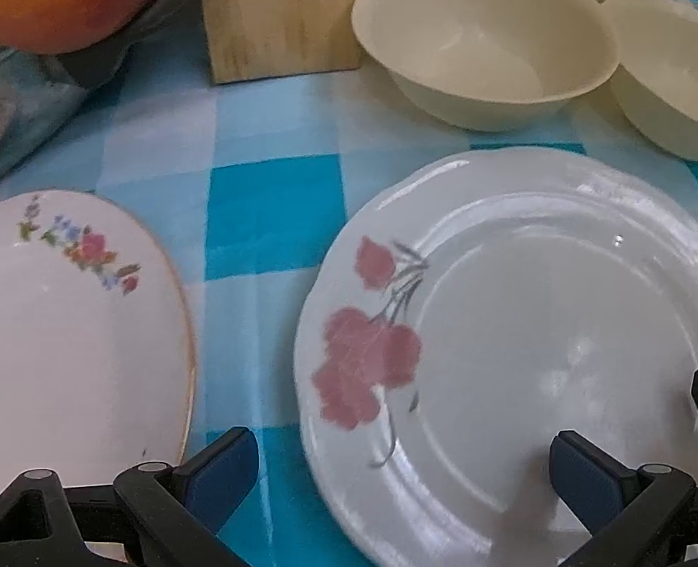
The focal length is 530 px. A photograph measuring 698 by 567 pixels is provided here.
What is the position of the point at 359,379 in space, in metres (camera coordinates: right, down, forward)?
(0.003, 0.029, 0.159)

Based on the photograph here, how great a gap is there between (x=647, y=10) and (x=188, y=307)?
0.269m

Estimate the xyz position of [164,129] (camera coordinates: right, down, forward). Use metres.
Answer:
(-0.088, -0.073, 0.235)

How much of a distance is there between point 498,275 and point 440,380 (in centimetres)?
4.5

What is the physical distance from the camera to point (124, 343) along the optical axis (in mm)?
172

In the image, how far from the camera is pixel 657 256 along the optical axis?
0.180m

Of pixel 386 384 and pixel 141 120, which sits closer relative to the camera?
pixel 386 384

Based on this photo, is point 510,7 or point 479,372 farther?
point 510,7

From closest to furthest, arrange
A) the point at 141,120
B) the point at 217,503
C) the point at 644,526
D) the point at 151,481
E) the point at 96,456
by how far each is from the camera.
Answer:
the point at 644,526 < the point at 151,481 < the point at 217,503 < the point at 96,456 < the point at 141,120

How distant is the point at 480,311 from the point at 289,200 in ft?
0.287

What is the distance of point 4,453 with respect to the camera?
6.16 inches

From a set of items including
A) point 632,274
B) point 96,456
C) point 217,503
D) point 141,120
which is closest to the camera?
point 217,503

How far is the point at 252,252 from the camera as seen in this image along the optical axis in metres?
0.199

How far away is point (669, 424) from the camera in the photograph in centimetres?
15.2

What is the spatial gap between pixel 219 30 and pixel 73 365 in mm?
158

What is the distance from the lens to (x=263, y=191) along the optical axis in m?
0.213

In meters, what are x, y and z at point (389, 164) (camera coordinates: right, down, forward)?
(0.016, -0.050, 0.219)

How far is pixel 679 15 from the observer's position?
0.226m

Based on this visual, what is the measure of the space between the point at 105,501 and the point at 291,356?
0.096 meters

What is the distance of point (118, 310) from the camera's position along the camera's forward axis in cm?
17.8

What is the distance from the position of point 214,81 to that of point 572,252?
0.598 feet

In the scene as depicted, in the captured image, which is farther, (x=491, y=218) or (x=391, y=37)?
(x=391, y=37)

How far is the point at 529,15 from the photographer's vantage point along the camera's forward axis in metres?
0.228
